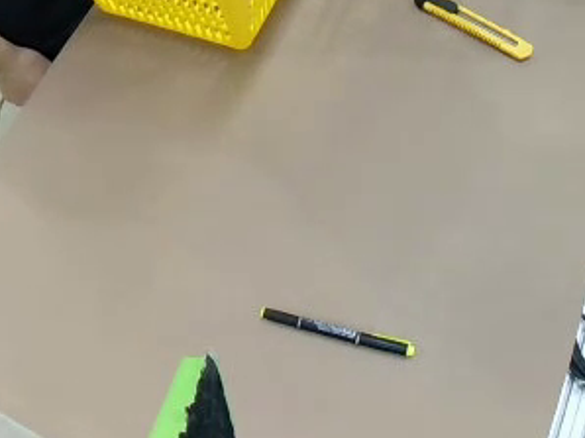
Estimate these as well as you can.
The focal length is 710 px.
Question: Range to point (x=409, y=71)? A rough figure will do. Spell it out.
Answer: Seven hundred two millimetres

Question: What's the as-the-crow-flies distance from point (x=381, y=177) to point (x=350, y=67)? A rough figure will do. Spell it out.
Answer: One hundred thirty millimetres

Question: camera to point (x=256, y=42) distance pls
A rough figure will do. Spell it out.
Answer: Seven hundred thirty-five millimetres

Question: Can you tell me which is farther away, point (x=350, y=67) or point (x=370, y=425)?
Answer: Point (x=350, y=67)

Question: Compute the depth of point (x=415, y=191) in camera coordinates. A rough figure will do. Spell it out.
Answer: Six hundred fifty-one millimetres

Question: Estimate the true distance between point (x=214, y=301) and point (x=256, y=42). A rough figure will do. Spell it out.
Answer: Two hundred eighty-two millimetres

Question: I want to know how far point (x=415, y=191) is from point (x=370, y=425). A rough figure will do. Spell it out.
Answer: Two hundred eighteen millimetres

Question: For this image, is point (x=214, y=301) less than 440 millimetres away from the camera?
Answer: No

